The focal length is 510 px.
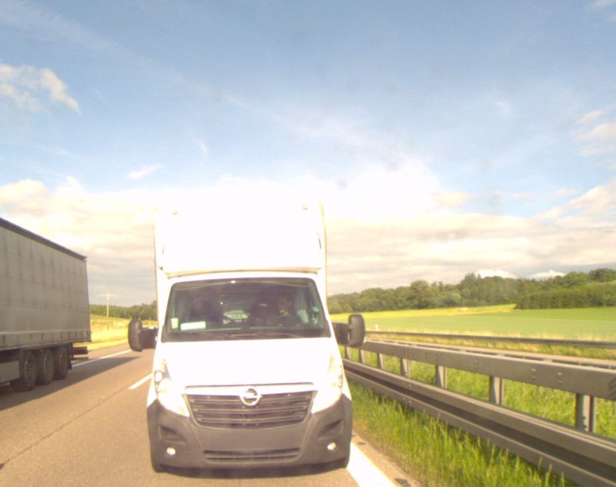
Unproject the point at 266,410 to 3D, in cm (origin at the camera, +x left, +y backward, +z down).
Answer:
(41, -457, 153)

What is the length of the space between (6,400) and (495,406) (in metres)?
10.4

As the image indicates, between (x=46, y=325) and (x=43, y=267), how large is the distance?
155cm

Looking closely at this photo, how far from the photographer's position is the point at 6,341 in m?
10.1

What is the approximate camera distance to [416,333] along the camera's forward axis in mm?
46718

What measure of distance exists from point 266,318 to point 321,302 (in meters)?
0.95

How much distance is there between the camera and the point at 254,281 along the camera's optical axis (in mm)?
5782

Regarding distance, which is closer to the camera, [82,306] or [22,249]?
[22,249]

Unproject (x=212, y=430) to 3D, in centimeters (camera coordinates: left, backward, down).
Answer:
(86, -426, 163)

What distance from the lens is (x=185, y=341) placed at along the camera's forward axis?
5.22 meters

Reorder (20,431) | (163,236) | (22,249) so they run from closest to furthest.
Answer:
(163,236) → (20,431) → (22,249)

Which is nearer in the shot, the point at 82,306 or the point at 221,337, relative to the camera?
the point at 221,337

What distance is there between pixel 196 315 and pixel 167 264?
0.73 m

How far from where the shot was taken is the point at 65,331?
14.1 meters

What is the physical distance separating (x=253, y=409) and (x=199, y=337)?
1.26 m

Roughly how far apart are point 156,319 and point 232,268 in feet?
4.94

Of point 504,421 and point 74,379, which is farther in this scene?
point 74,379

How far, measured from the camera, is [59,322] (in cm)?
1356

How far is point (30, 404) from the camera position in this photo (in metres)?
9.95

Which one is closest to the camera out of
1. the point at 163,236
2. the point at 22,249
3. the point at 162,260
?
the point at 163,236

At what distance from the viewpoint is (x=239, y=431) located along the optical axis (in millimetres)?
4470

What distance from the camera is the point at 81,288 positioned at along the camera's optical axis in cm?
1628

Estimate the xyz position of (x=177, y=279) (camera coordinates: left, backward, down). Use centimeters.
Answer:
(151, -567, 39)
